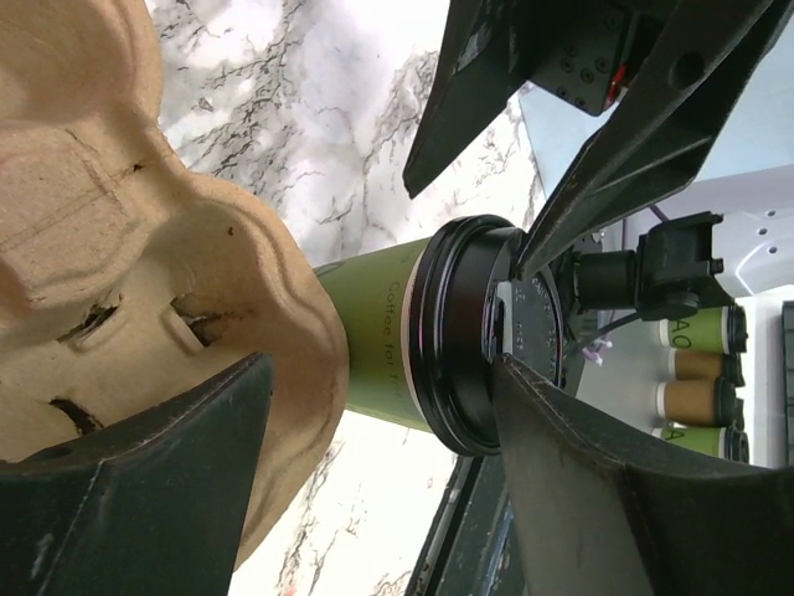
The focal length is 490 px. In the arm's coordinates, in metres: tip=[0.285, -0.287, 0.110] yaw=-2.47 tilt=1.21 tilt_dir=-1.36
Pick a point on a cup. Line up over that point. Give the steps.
Cup: pixel (431, 307)
Spot straight below the gripper: (301, 365)
Error right in the image ≈ 0.019 m
Error up in the image ≈ 0.019 m
Image right, in the arm's axes = (cos(yaw), sin(yaw)) = (cos(-2.47), sin(-2.47)) = (-0.783, -0.622)
Image up, in the arm's axes = (-sin(yaw), cos(yaw)) = (0.622, -0.783)
Move = error right × image right + error up × image up = 0.019 × (-0.783, -0.622) + 0.019 × (0.622, -0.783) = (-0.003, -0.027) m
Target = tip + move = (0.285, -0.287) + (-0.003, -0.027) = (0.282, -0.314) m
Distance to move = √((-0.003)² + (-0.027)²) = 0.027 m
Lined up already (within 0.02 m)? 0.027 ≥ 0.02, so no
